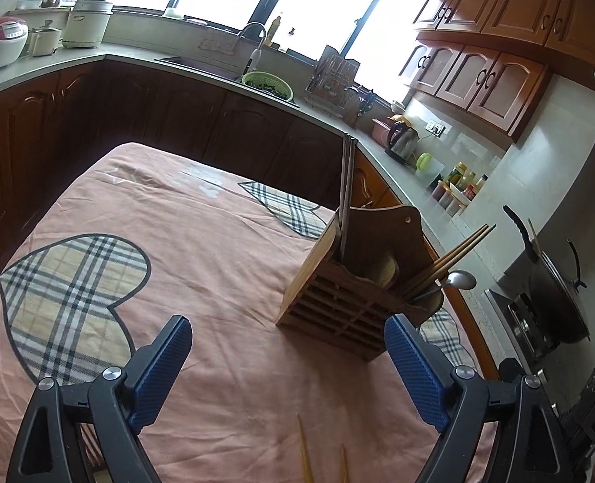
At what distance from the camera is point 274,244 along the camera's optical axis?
0.424m

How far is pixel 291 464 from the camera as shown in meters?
0.189

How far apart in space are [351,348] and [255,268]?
0.168 metres

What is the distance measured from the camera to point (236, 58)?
1.362m

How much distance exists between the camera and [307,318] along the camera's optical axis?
0.305 meters

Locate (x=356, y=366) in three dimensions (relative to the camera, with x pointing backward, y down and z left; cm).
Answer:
(-32.0, 16.3, -7.9)

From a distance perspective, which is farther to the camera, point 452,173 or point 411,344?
point 452,173

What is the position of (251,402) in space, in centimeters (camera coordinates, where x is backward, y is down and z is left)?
(-22.6, 15.7, 4.3)

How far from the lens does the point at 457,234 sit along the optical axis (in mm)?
905

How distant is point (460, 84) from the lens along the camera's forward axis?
1.056m

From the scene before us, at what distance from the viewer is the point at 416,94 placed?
1.814 m

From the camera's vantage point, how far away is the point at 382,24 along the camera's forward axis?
1455 mm

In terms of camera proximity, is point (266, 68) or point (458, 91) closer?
point (458, 91)

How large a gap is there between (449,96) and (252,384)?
5.082 ft

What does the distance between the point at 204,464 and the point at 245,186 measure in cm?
47.4

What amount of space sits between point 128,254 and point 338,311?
0.256m

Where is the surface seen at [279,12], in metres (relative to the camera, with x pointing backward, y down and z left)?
(-1.332, -1.557, 0.102)

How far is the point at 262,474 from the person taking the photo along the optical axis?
0.171 m

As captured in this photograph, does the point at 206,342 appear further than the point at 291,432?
Yes

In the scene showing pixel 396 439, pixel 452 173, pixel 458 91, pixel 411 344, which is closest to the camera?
pixel 411 344

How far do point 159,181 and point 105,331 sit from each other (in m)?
0.277

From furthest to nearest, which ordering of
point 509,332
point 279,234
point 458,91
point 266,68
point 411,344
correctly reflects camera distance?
point 266,68
point 458,91
point 509,332
point 279,234
point 411,344

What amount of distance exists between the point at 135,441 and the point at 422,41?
7.252ft
